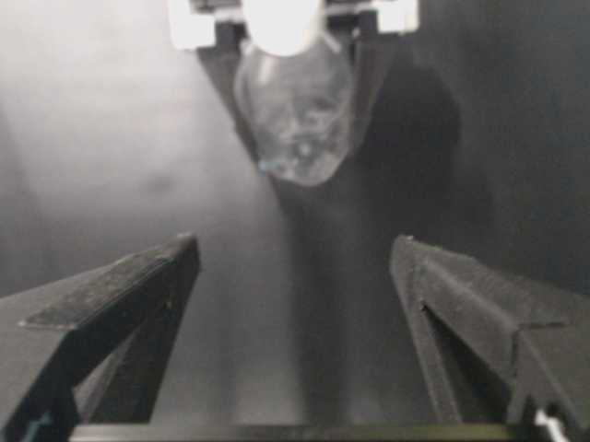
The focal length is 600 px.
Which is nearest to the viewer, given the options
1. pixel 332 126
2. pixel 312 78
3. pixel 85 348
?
pixel 85 348

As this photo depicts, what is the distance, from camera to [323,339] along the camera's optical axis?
0.41 m

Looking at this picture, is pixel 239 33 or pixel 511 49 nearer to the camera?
pixel 239 33

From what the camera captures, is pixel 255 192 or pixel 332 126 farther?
pixel 255 192

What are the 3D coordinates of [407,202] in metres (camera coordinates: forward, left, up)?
(0.426, -0.082, 0.020)

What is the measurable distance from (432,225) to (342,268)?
7.0cm

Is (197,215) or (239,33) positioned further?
(197,215)

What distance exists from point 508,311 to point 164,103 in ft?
1.32

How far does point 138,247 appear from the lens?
436mm

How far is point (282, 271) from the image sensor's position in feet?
1.39

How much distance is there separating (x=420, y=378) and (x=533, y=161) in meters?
0.17

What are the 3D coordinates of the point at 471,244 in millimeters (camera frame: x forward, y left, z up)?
(415, -125, -10)

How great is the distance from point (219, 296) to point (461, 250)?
0.562 ft

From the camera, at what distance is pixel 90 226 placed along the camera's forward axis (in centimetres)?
44.3

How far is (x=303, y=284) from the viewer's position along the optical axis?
41.9cm

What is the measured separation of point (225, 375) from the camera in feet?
1.35

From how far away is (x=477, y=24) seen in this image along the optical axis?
0.45 meters

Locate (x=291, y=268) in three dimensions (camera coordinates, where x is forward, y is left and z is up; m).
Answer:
(0.422, 0.000, -0.027)

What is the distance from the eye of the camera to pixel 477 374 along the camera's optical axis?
0.398ft

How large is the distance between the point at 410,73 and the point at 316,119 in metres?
0.14

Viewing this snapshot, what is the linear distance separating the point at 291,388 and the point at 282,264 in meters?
0.09

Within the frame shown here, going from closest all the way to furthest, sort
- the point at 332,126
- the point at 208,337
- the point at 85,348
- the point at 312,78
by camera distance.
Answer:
the point at 85,348, the point at 312,78, the point at 332,126, the point at 208,337

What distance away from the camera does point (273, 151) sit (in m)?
0.39
